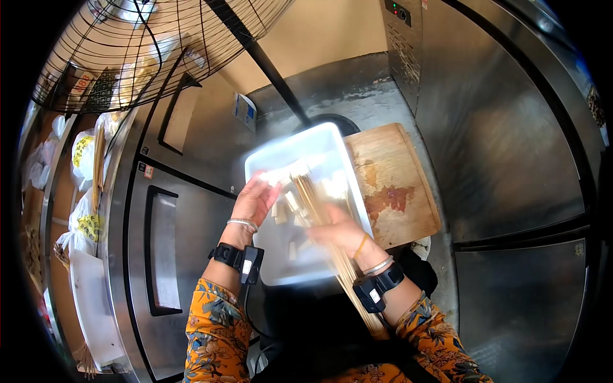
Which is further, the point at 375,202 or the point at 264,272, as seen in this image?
the point at 375,202

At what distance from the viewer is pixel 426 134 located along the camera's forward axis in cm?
68.2

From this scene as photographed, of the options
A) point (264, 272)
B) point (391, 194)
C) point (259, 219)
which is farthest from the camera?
point (391, 194)

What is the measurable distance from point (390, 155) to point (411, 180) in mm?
92

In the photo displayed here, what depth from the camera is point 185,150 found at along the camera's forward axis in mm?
493

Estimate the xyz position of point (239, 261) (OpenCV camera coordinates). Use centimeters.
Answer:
(-13.3, 11.5, 31.6)

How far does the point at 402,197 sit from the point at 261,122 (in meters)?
1.028

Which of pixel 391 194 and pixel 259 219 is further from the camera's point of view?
pixel 391 194

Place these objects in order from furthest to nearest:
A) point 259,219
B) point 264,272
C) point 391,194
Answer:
1. point 391,194
2. point 264,272
3. point 259,219

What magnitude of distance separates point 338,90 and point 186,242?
108.4 centimetres

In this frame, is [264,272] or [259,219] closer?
[259,219]

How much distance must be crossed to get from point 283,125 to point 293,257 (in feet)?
2.869

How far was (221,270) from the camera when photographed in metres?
0.299

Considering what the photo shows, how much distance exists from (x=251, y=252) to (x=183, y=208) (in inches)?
12.07

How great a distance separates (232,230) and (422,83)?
74.2 centimetres

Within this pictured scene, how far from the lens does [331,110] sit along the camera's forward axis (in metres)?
1.073

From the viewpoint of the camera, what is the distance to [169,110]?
0.419 meters

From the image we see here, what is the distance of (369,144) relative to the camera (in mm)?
544

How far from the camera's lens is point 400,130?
20.44 inches

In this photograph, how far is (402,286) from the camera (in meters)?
0.288

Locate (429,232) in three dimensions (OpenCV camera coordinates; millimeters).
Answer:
(292, 92, 431)

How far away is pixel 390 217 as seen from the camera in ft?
1.549

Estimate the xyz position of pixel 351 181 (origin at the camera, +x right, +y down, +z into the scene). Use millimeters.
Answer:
(81, -31, 428)
